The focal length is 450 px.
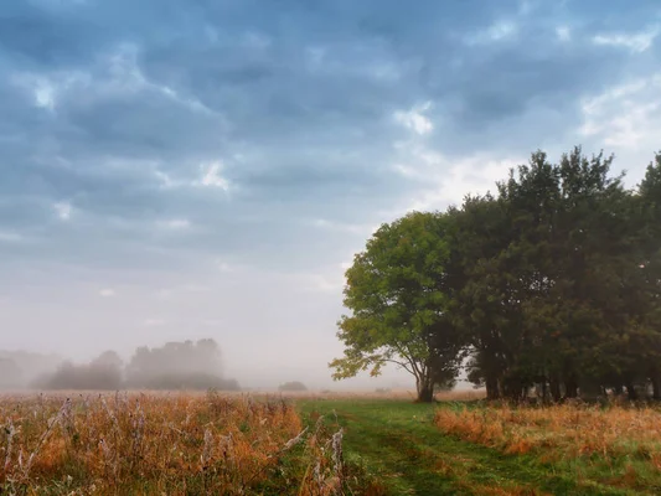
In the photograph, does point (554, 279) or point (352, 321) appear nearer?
point (554, 279)

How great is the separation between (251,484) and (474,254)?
28.3m

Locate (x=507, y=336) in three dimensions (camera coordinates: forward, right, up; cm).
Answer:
(3054, 1213, -607)

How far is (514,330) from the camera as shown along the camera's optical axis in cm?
3030

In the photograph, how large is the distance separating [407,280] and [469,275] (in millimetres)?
4879

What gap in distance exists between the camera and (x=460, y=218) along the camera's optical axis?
3570cm

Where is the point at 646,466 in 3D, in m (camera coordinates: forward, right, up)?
(9.81, 6.96, -4.82)

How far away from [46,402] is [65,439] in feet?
33.3

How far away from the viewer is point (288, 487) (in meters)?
7.84

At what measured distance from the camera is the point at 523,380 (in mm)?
30765

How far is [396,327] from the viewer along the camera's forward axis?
115 feet

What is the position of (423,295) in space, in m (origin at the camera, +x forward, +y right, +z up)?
(34.81, 7.25, -3.73)

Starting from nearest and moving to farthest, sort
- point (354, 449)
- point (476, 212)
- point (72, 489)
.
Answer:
point (72, 489)
point (354, 449)
point (476, 212)

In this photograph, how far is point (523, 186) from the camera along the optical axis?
32968 mm

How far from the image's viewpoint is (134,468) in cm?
794

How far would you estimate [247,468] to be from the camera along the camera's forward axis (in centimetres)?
847

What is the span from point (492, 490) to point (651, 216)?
28.3m

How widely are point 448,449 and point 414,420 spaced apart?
6.18m

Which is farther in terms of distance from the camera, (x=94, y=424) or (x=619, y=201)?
(x=619, y=201)

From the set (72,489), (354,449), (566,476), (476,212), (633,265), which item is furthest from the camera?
(476,212)

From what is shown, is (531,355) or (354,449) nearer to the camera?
(354,449)

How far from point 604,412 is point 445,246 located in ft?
60.7

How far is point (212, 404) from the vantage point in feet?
56.9
